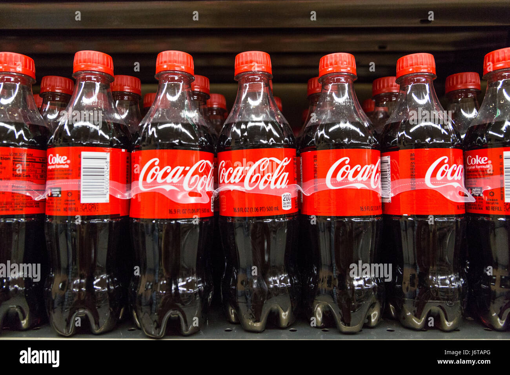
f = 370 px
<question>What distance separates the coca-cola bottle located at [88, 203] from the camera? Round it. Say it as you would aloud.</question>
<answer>Eleven inches.</answer>
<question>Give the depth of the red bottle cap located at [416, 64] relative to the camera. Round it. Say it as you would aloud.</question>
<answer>Twelve inches.</answer>
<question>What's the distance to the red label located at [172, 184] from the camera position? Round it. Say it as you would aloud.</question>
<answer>Eleven inches.</answer>
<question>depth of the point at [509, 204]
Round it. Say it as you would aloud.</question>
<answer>Eleven inches.</answer>
